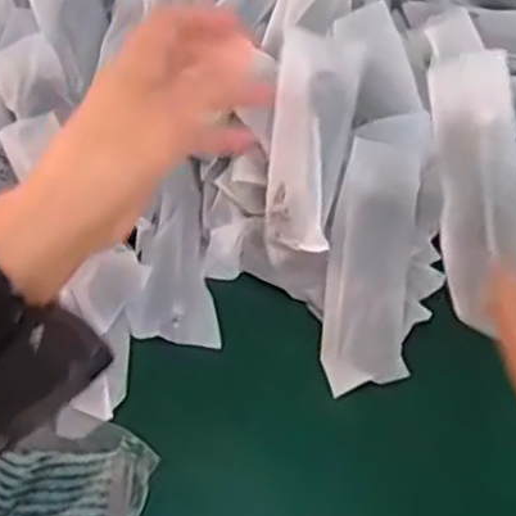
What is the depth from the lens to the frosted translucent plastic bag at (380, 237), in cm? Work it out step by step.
Edge pixels: (383, 120), (362, 386)
True size across the view ≈ 16.7 cm
Apparent size = √((383 − 362)² + (386 − 120)²) = 267 px
Focal length ≈ 780 px
Distance from the camera = focal length × true size / apparent size = 780 × 16.7 / 267 = 48.8 cm
